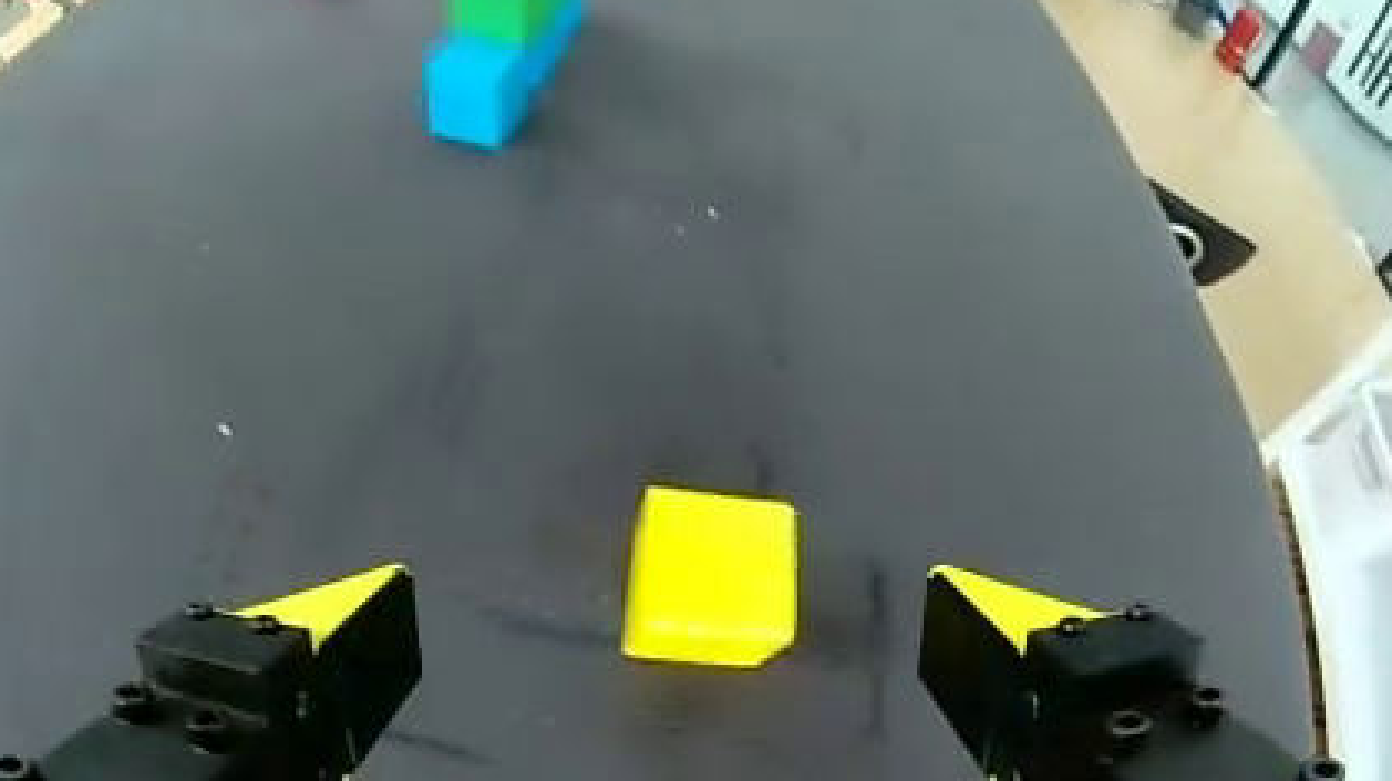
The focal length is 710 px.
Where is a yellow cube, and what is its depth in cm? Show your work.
Position in the image: (715, 556)
Endpoints: (632, 571), (794, 585)
Span in pixels = sqrt((794 - 632)**2 + (585 - 571)**2) = 163 px
Actual span ~ 3.2 cm
Distance = focal length * actual span / span in pixels = 710 * 3.2 / 163 = 13.9 cm
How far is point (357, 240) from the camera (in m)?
0.21
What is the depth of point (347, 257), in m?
0.20
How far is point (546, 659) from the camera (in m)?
0.14
